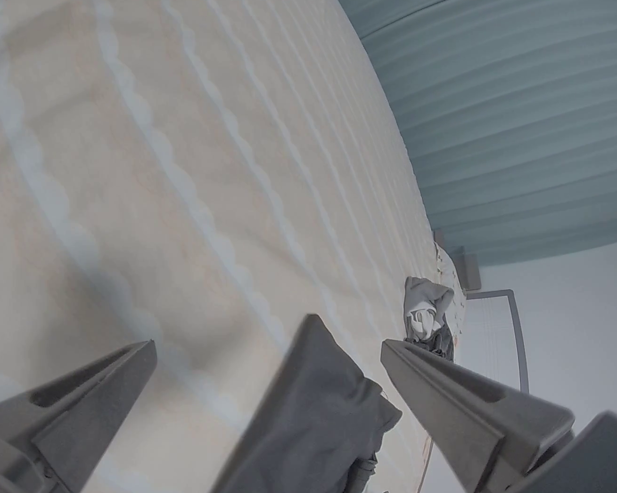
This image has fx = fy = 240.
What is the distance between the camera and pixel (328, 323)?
11.0 inches
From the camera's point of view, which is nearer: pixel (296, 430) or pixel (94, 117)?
pixel (94, 117)
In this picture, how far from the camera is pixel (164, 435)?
4.3 inches
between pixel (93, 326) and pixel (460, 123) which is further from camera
pixel (460, 123)
